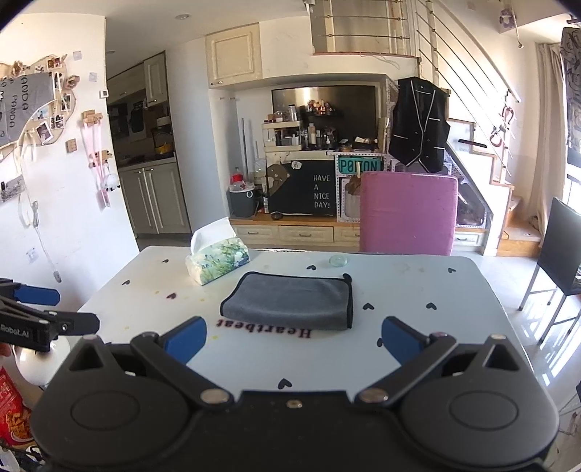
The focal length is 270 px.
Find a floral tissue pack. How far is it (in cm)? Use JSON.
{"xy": [218, 251], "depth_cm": 75.5}
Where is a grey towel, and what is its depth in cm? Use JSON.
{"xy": [263, 298], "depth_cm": 64.9}
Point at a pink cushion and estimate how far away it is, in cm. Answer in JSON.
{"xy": [408, 212], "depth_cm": 185.2}
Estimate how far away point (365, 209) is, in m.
1.932
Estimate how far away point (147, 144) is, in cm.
264.7
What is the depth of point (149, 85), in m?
1.933
